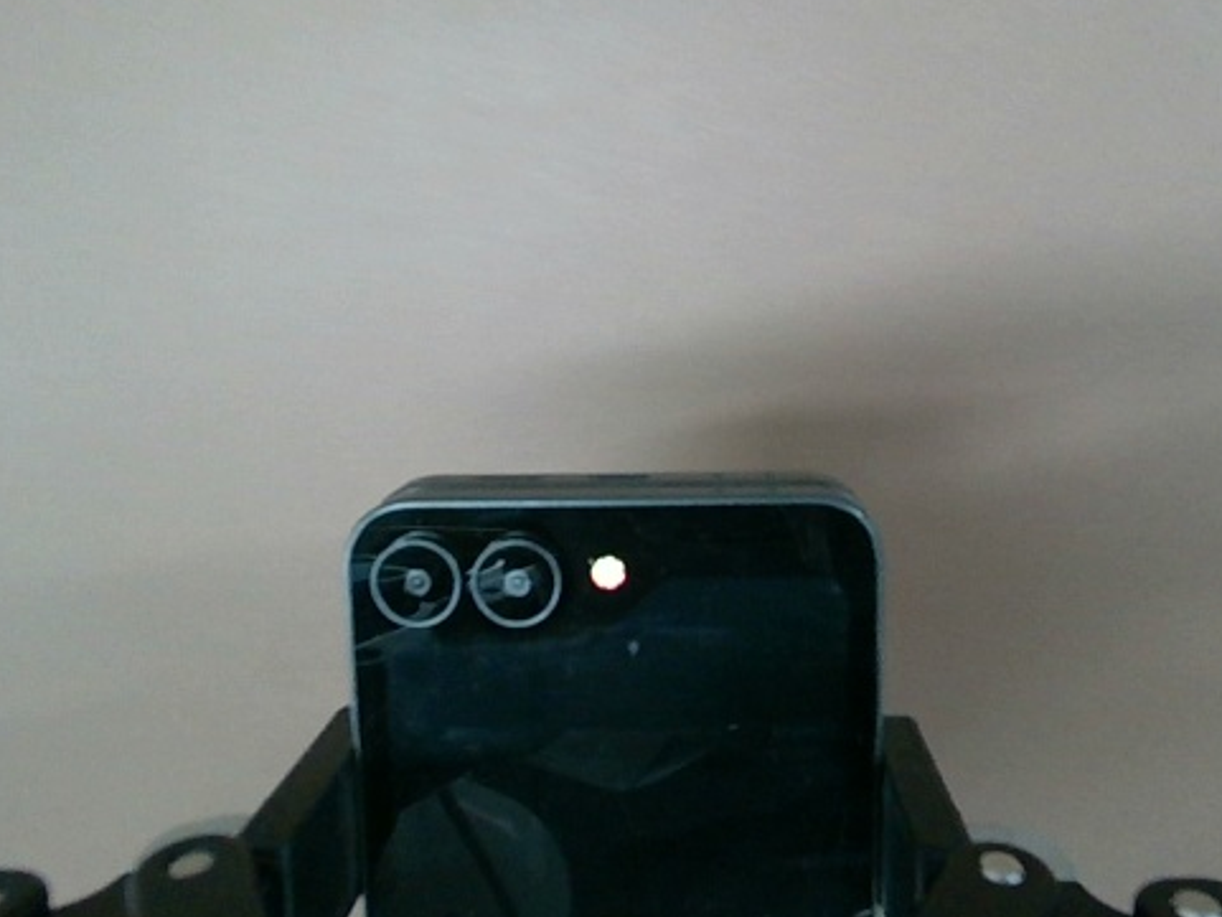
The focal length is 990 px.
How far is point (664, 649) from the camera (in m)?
0.14
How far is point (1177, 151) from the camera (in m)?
0.27
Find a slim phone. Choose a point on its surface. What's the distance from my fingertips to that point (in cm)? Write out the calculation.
Where the fingertips would meet: at (627, 749), depth: about 16.4 cm
Slim phone: at (616, 671), depth: about 13.8 cm
Forward = object depth - fingertip depth = 13.8 - 16.4 = -2.6 cm
Right of the fingertips: about 0.0 cm
Down from the fingertips: about -2.1 cm
Distance = sqrt(forward^2 + right^2 + down^2) = sqrt((-2.6)^2 + 0.0^2 + (-2.1)^2) = 3.3 cm
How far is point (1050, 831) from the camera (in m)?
0.29
